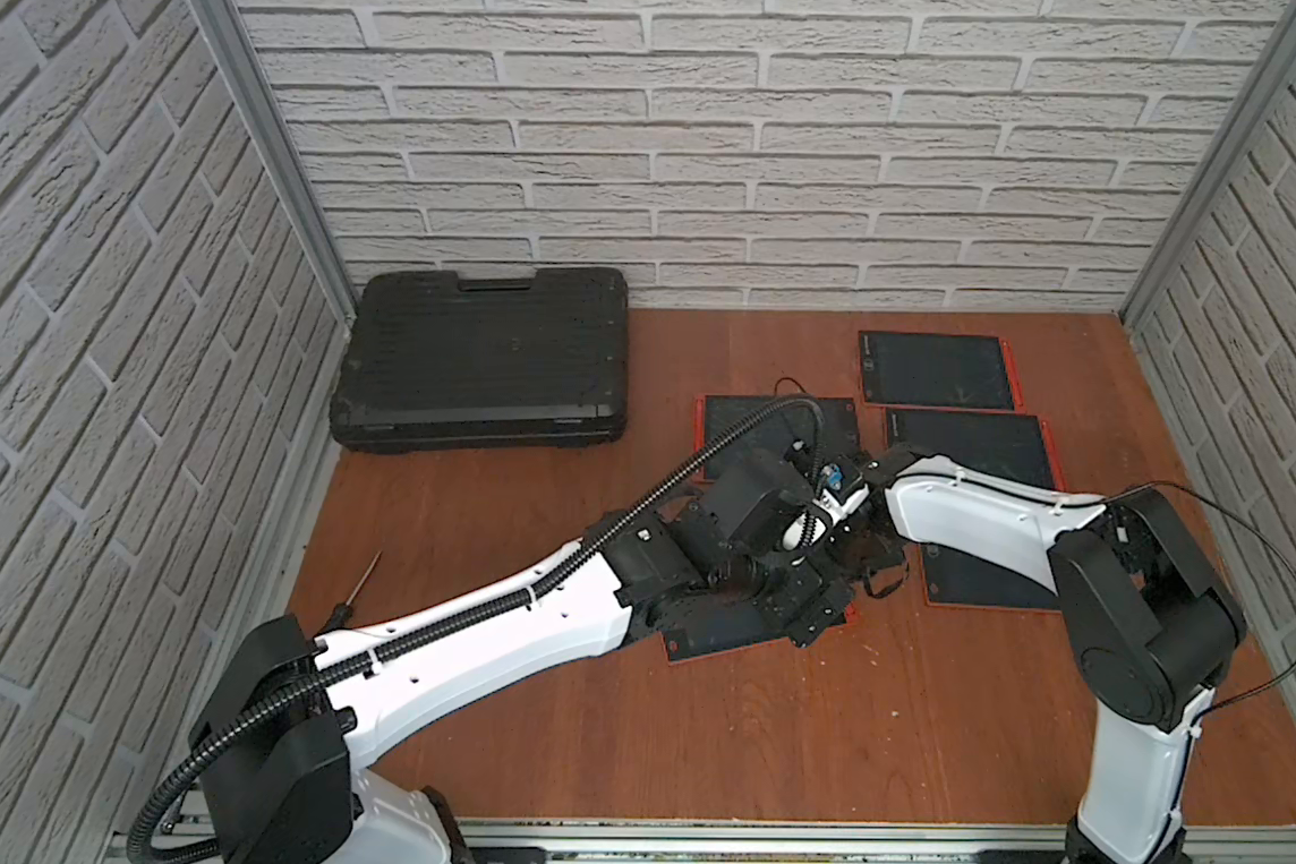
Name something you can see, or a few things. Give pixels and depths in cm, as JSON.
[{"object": "red tablet", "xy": [939, 369], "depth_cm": 116.1}, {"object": "red tablet", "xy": [789, 452], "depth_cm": 82.1}, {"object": "black plastic tool case", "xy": [431, 359], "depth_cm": 106.9}]
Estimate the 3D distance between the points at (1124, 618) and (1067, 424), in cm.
65.4
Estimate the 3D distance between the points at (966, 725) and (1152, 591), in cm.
37.8
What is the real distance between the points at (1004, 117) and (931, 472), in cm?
56.9
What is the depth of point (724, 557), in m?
0.574
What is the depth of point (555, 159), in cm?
107.6
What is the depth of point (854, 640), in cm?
91.6
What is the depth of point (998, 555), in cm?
60.6
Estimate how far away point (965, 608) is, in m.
0.926
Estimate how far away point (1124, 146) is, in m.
1.055
